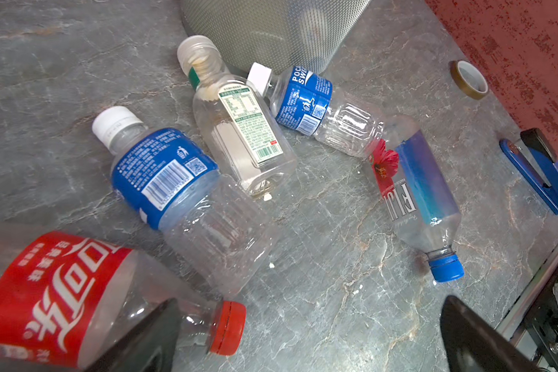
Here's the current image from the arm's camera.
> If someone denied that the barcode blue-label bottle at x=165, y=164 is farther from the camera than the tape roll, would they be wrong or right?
Right.
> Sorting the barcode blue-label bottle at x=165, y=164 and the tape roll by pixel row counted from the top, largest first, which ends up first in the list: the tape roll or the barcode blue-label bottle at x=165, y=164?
The barcode blue-label bottle.
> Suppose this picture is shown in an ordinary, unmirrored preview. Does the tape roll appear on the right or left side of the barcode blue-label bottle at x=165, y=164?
Right.
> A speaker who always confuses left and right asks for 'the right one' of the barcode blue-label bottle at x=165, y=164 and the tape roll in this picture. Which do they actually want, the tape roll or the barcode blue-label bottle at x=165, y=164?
The barcode blue-label bottle.
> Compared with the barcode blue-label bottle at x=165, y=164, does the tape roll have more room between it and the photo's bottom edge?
Yes.
